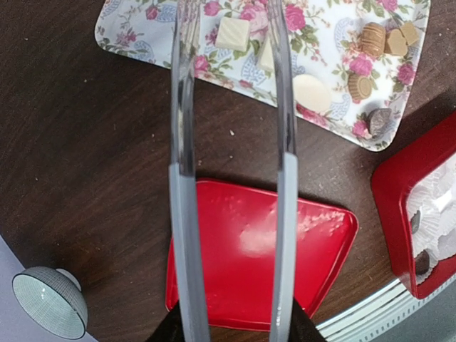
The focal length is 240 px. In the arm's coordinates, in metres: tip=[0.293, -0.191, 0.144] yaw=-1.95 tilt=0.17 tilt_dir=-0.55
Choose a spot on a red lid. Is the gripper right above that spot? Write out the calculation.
Red lid: pixel (238, 215)
Spot straight below the gripper: (232, 198)
Gap right in the image ≈ 0.006 m
Gap up in the image ≈ -0.018 m
Image right, in the arm's axes = (cos(yaw), sin(yaw)) = (cos(-1.95), sin(-1.95)) = (-0.370, -0.929)
Image up, in the arm's axes = (-sin(yaw), cos(yaw)) = (0.929, -0.370)
Move = gap right · image right + gap up · image up = 0.006 · (-0.370, -0.929) + (-0.018) · (0.929, -0.370) = (-0.019, 0.001) m
New position = tip + move = (0.293, -0.191) + (-0.019, 0.001) = (0.274, -0.190) m
Distance to move = √((-0.019)² + 0.001²) = 0.019 m
Lined up (within 0.02 m)? 0.019 < 0.02, so yes
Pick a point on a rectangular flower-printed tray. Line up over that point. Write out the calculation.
Rectangular flower-printed tray: pixel (133, 28)
Spot straight below the gripper: (232, 198)
Gap right in the image ≈ -0.090 m
Gap up in the image ≈ 0.160 m
Image right, in the arm's axes = (cos(yaw), sin(yaw)) = (cos(-1.95), sin(-1.95)) = (-0.370, -0.929)
Image up, in the arm's axes = (-sin(yaw), cos(yaw)) = (0.929, -0.370)
Move = gap right · image right + gap up · image up = -0.090 · (-0.370, -0.929) + 0.160 · (0.929, -0.370) = (0.182, 0.024) m
New position = tip + move = (0.293, -0.191) + (0.182, 0.024) = (0.475, -0.167) m
Distance to move = √(0.182² + 0.024²) = 0.184 m
Lined up already (within 0.02 m)? 0.184 ≥ 0.02, so no
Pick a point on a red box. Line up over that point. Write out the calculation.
Red box: pixel (400, 174)
Spot straight below the gripper: (232, 198)
Gap right in the image ≈ 0.155 m
Gap up in the image ≈ 0.033 m
Image right, in the arm's axes = (cos(yaw), sin(yaw)) = (cos(-1.95), sin(-1.95)) = (-0.370, -0.929)
Image up, in the arm's axes = (-sin(yaw), cos(yaw)) = (0.929, -0.370)
Move = gap right · image right + gap up · image up = 0.155 · (-0.370, -0.929) + 0.033 · (0.929, -0.370) = (-0.027, -0.156) m
New position = tip + move = (0.293, -0.191) + (-0.027, -0.156) = (0.266, -0.347) m
Distance to move = √((-0.027)² + (-0.156)²) = 0.158 m
Lined up already (within 0.02 m)? 0.158 ≥ 0.02, so no
